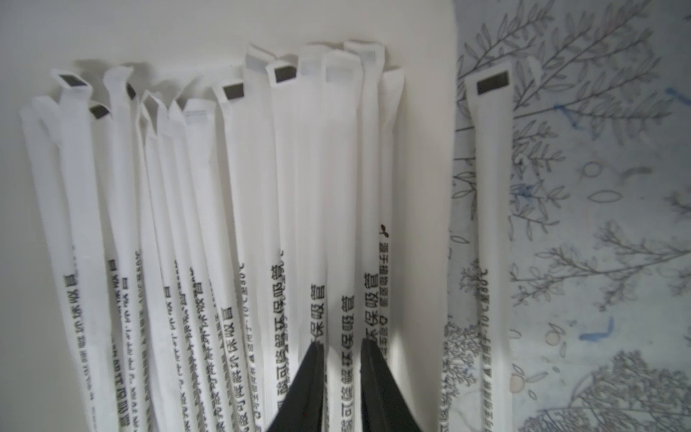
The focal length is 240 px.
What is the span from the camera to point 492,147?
0.316 ft

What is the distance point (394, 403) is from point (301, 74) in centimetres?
10.3

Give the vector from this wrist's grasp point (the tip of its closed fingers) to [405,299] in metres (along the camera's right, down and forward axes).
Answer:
(0.027, -0.017, 0.010)

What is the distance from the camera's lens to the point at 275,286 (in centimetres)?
10.8

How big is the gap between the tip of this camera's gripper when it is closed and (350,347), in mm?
6

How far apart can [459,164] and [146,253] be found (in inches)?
5.72

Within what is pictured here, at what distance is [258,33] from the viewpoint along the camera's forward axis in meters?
0.092

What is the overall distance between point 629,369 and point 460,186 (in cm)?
10.0

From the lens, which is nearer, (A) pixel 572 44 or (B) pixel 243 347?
(A) pixel 572 44

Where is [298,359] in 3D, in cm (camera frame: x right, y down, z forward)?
(-2.0, 6.1, 11.1)

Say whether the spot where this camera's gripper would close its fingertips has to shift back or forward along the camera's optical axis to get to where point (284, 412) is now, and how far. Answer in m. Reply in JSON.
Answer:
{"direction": "back", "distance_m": 0.034}

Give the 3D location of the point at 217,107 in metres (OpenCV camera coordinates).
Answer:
(-0.052, -0.042, 0.100)

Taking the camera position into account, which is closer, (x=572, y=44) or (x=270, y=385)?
(x=572, y=44)

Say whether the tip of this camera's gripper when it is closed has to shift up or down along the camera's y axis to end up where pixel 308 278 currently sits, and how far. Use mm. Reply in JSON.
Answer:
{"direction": "up", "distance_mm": 26}

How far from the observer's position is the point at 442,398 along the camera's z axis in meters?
0.111

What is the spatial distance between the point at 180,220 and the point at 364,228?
83 millimetres

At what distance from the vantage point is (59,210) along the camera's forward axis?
11.5cm

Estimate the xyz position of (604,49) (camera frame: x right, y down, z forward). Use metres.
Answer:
(0.095, -0.056, 0.087)

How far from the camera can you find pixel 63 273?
120 millimetres

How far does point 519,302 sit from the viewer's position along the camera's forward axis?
0.338 ft

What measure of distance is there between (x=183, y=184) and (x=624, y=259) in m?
0.184

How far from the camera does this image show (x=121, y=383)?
12.2 cm

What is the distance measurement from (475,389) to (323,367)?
0.075 meters

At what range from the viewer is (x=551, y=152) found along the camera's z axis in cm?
9.4
